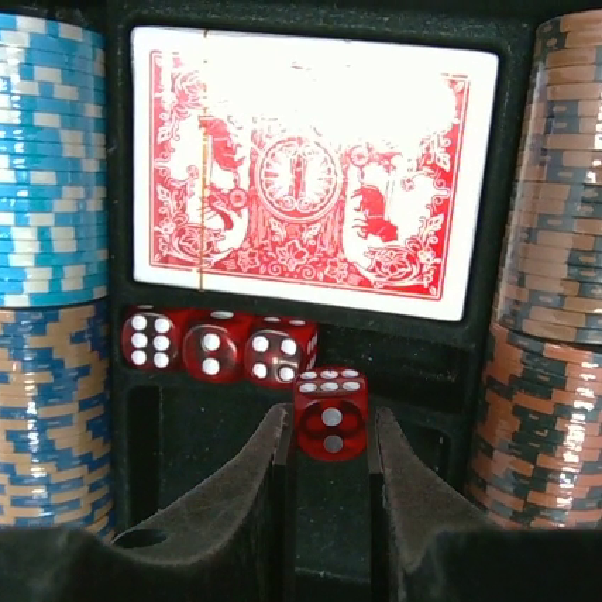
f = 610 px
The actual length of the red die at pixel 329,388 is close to 23 millimeters.
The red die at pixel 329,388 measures 16 millimeters across.
